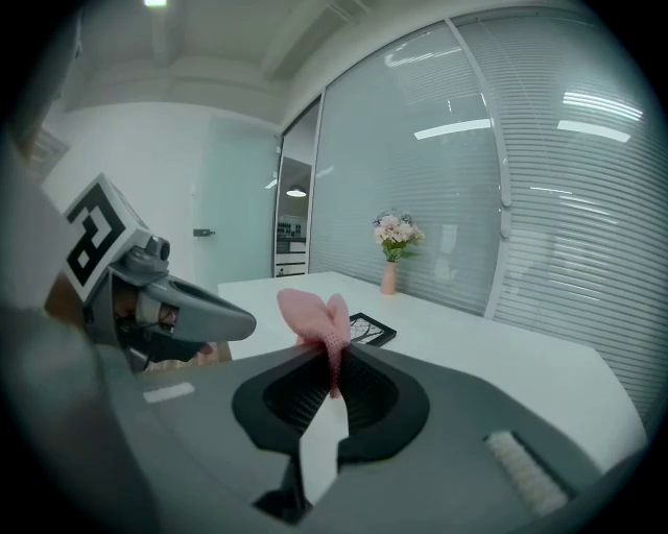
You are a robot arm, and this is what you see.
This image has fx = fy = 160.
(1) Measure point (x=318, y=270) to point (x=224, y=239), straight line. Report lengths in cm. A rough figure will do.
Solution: 122 centimetres or so.
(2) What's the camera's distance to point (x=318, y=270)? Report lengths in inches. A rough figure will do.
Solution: Its depth is about 44 inches.
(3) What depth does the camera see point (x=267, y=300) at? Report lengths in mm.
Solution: Looks like 452 millimetres.
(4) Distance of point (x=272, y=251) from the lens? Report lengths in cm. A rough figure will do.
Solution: I'd estimate 191 centimetres.
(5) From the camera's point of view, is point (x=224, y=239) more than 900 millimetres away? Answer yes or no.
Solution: yes
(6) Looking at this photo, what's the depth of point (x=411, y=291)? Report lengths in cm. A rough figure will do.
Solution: Somewhere near 61 centimetres.
